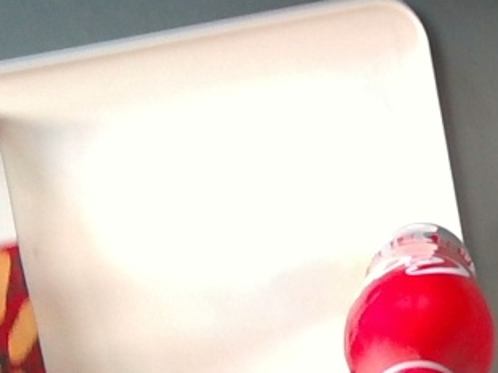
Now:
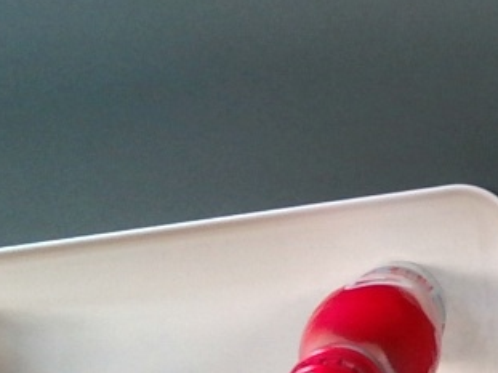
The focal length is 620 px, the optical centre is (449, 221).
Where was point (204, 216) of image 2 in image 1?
[173, 31]
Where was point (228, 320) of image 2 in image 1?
[200, 115]
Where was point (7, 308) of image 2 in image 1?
[25, 113]
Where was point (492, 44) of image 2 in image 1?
out of view
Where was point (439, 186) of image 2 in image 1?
out of view
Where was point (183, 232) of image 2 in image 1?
[157, 45]
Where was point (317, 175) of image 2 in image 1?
out of view
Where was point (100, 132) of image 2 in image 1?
out of view
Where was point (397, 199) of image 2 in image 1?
[327, 10]
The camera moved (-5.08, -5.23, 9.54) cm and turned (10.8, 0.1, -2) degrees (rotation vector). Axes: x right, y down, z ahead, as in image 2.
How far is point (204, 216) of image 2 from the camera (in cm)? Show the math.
Same point in image 1: (173, 31)
Lens distortion: small
Without the rotation = (173, 31) rotated by (-10.8, -0.1, 2) degrees = (187, 144)
Parallax in y = 144 - 216 = -72 px
Pixels from centre = 144 - 221 = -77 px
Depth = (focal length * move down - pixels from centre * move ahead) / parallax = (620 * (-5.23) - (-77) * 9.54) / (-72) = (-3242.6 - (-734.58)) / (-72) = -2508.02 / (-72) = 34.8 cm
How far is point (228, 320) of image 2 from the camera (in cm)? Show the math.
Same point in image 1: (200, 115)
Lens distortion: small
Without the rotation = (200, 115) rotated by (-10.8, -0.1, 2) degrees = (204, 224)
Parallax in y = 224 - 320 = -96 px
Pixels from centre = 224 - 221 = 3 px
Depth = (focal length * move down - pixels from centre * move ahead) / parallax = (620 * (-5.23) - 3 * 9.54) / (-96) = (-3242.6 - 28.62) / (-96) = -3271.22 / (-96) = 34.1 cm
